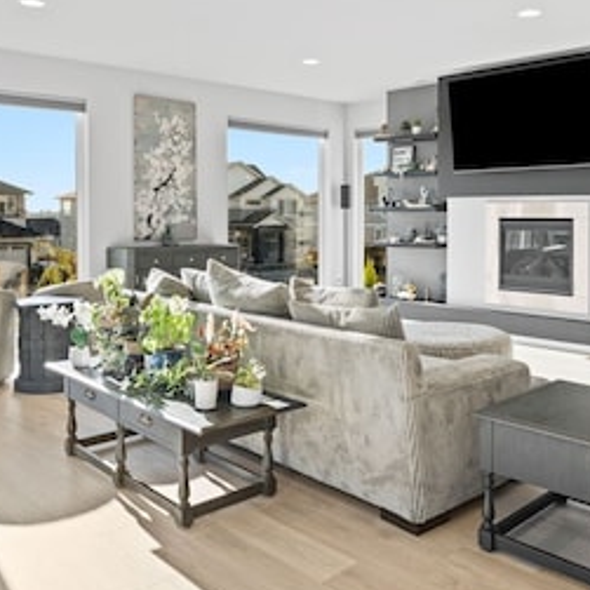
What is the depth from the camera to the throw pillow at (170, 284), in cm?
401.6
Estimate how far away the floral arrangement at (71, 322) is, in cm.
355.5
